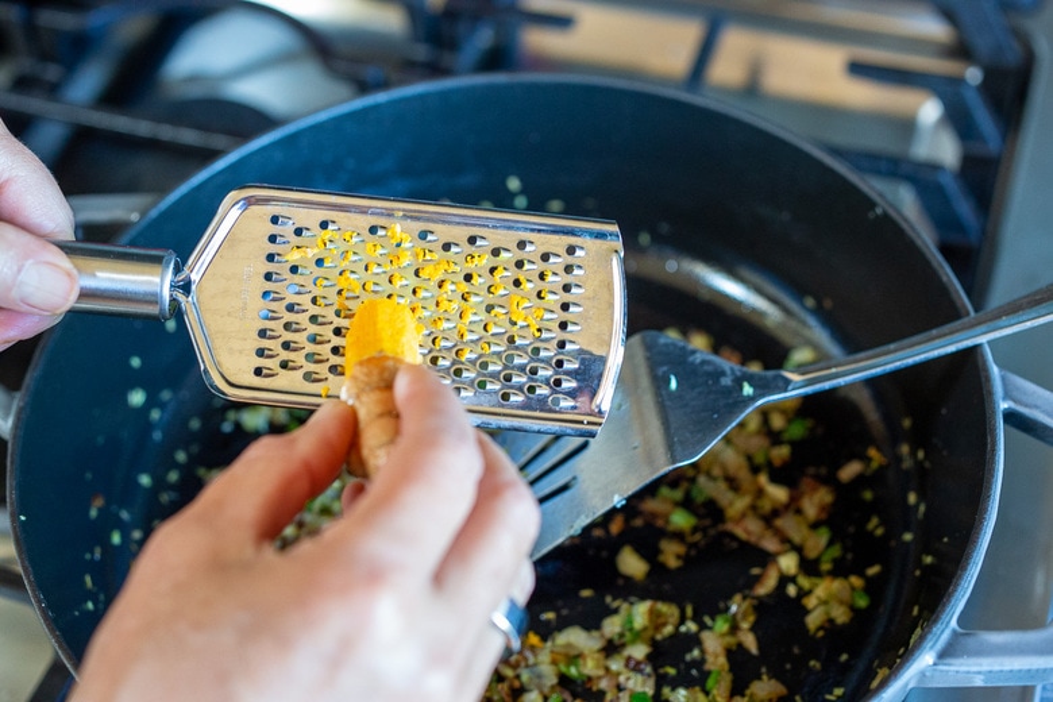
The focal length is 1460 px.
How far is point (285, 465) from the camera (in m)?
0.375
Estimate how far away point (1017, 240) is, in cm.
56.9
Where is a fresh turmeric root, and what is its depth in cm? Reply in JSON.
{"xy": [375, 377], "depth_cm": 39.7}
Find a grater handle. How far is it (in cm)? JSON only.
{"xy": [124, 280], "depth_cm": 42.6}
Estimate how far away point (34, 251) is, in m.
0.413
